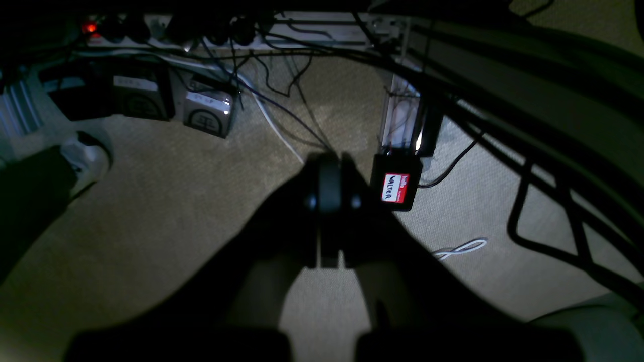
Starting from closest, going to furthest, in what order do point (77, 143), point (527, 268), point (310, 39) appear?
point (310, 39) < point (77, 143) < point (527, 268)

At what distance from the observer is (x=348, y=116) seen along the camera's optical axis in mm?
582

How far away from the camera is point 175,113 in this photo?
0.56 meters

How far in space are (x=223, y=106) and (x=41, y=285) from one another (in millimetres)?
975

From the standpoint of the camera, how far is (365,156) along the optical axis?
63.0 centimetres

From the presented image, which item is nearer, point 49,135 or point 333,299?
point 49,135

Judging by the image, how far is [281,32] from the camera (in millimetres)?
415

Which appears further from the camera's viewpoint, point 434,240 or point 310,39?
point 434,240

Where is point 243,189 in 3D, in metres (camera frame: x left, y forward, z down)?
(0.207, 0.672, 0.015)

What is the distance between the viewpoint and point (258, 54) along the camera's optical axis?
51.8 centimetres

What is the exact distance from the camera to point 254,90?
21.97 inches

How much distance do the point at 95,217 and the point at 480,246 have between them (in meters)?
1.08

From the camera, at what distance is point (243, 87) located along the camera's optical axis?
1.820 ft

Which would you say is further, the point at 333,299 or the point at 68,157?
the point at 333,299

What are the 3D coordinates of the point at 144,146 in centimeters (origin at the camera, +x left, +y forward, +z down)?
(41.4, 61.6, -8.5)

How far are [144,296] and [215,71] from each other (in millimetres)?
816

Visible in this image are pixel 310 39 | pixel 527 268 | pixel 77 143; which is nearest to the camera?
pixel 310 39

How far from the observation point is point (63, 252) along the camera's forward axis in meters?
0.81

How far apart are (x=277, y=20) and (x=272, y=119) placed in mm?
220

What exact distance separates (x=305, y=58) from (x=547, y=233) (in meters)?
0.81

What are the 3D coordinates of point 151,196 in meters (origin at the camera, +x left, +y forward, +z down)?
(0.446, 0.688, 0.032)

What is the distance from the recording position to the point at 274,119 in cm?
59.2

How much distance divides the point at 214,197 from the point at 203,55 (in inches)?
13.00
